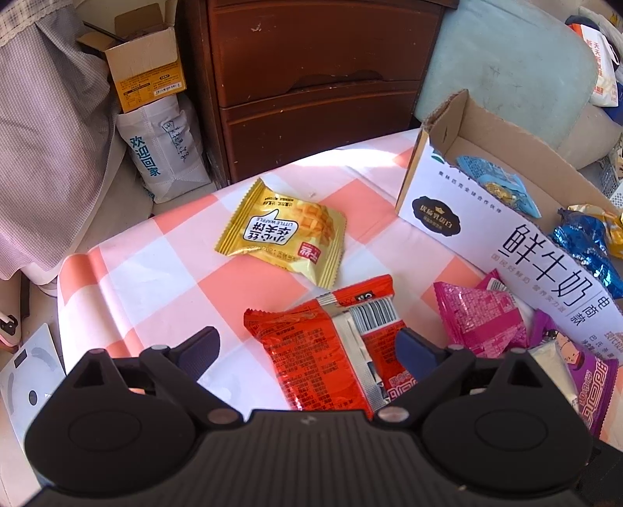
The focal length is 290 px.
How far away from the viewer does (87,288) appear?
18.0 centimetres

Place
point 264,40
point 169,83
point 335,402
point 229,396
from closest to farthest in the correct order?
point 335,402
point 229,396
point 264,40
point 169,83

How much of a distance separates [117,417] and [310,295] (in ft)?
0.495

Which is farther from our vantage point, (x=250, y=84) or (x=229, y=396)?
(x=250, y=84)

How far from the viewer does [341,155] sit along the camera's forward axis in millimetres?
278

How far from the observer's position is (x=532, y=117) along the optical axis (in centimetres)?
34.1

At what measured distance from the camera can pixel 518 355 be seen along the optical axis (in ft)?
0.260

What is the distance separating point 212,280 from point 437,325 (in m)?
0.161

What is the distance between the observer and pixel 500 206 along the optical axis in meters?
0.161

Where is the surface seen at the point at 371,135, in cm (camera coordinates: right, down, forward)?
(14.2, -28.1, 59.6)

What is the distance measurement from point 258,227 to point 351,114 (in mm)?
419

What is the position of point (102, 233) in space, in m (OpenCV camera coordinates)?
(-0.412, -0.057, 0.475)

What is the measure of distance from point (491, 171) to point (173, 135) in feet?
1.809

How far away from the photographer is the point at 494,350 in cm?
14.6

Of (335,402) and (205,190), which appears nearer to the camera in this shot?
(335,402)

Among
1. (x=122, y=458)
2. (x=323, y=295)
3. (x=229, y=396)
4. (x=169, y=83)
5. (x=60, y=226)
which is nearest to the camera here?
(x=122, y=458)

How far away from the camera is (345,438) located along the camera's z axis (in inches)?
2.05

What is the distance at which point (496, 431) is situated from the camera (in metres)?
0.047

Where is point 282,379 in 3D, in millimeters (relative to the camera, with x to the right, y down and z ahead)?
(-13, 61, 143)

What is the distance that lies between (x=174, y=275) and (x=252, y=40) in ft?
1.110

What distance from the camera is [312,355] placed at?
147mm

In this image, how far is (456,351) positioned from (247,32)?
0.425m

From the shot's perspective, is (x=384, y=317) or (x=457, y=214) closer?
(x=384, y=317)
